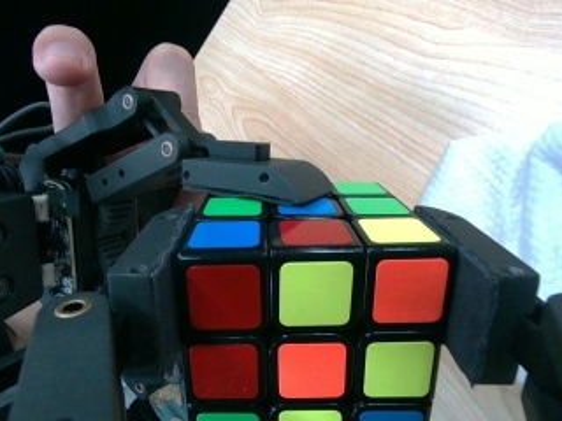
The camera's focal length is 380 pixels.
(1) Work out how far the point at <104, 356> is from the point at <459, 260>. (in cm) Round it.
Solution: 6
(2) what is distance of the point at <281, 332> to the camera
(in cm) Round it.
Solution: 8
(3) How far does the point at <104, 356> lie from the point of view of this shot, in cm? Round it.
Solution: 5
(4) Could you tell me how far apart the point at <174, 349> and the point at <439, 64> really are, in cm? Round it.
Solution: 22
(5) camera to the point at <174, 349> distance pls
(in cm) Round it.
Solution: 7
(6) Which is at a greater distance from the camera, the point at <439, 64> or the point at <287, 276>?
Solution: point at <439, 64>
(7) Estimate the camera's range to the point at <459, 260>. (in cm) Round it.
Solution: 8
